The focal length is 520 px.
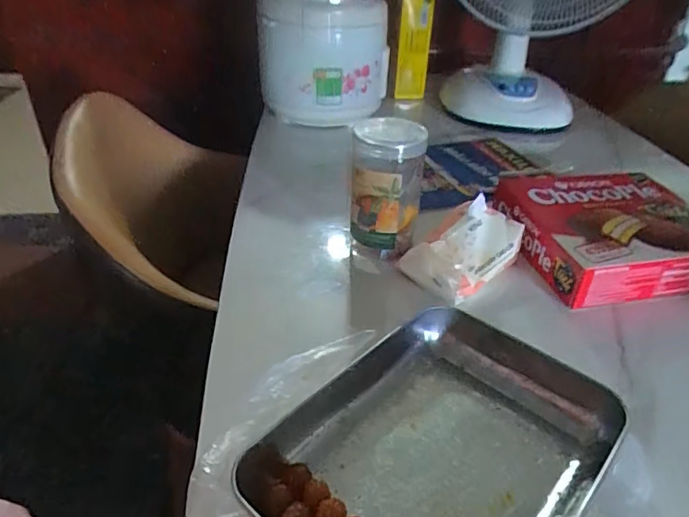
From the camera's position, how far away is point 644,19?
1035 millimetres

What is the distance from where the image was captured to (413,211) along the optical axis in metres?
0.64

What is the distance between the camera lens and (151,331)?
0.63 m

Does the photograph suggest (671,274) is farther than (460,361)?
Yes

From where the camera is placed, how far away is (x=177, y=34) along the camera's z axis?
108.5 centimetres

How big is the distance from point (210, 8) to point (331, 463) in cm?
86.3

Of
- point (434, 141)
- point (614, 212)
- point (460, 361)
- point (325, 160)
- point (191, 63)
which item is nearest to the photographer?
point (460, 361)

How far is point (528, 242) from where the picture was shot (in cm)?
62.2

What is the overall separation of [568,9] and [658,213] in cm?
44.1

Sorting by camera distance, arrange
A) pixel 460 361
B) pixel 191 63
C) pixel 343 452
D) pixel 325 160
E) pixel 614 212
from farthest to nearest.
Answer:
pixel 191 63
pixel 325 160
pixel 614 212
pixel 460 361
pixel 343 452

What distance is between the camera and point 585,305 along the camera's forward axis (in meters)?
0.56

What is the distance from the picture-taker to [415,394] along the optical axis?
17.85 inches

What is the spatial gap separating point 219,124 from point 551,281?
0.95m

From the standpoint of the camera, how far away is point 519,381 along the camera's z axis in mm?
444

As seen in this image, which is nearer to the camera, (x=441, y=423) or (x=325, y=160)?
(x=441, y=423)

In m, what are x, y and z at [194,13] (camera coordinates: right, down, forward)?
(-0.283, -0.465, 1.007)

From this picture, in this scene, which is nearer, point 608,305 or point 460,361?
point 460,361

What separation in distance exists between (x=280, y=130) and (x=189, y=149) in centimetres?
19.3

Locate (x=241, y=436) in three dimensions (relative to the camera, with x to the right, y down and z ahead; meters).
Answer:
(-0.072, 0.125, 0.368)

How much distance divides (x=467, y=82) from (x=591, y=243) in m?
0.61

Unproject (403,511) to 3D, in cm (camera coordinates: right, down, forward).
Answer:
(4.4, 18.5, 37.6)

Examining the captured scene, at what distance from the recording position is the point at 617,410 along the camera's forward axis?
1.267ft

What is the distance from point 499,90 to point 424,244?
57.8 centimetres
